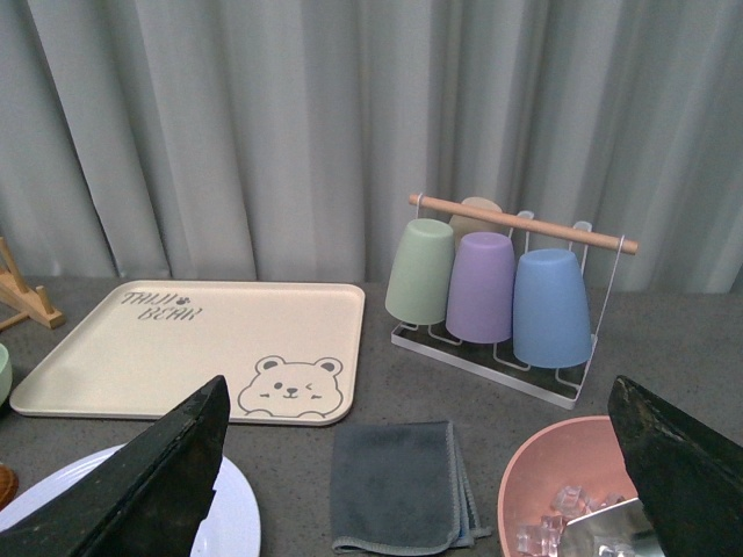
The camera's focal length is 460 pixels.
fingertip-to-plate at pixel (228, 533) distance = 33.5 centimeters
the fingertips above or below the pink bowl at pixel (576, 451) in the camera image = above
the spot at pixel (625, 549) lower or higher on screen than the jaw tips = lower
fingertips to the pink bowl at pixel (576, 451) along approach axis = 17.0 centimeters
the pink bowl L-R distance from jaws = 15.1 centimeters to the right
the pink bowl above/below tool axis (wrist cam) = 22.4 centimeters down
